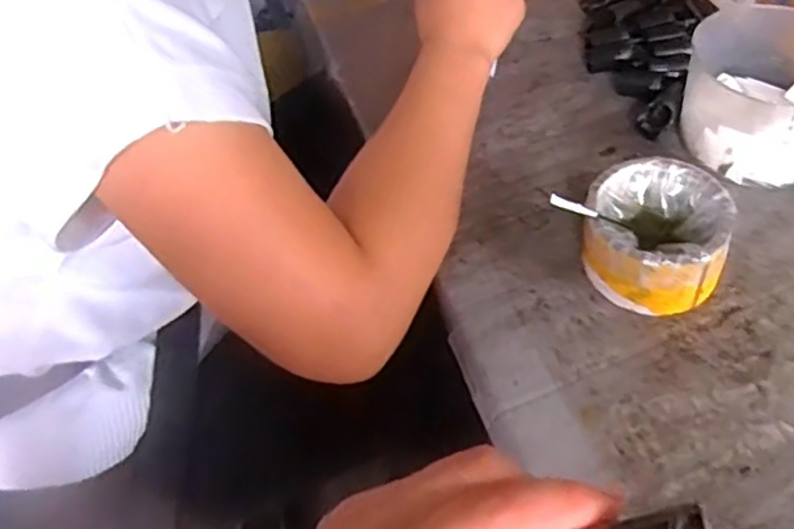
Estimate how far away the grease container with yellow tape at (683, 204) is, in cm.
44.9
